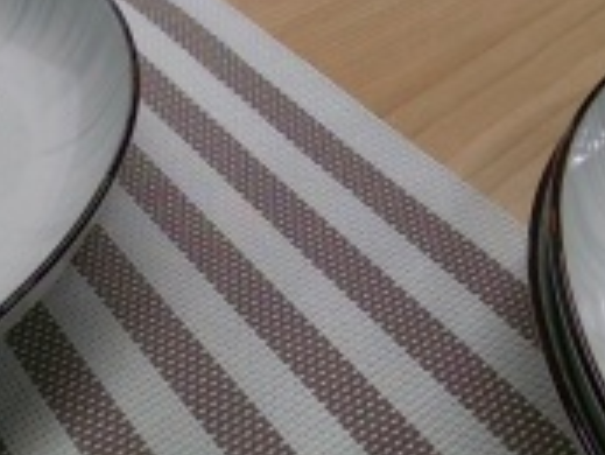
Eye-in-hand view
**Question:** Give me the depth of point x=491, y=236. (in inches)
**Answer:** 7.4

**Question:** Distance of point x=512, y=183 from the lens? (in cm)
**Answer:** 20.2

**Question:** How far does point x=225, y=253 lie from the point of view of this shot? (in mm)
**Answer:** 178

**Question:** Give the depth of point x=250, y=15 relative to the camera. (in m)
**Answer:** 0.243

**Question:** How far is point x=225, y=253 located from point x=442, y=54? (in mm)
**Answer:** 101

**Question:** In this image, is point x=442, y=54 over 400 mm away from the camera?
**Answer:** No

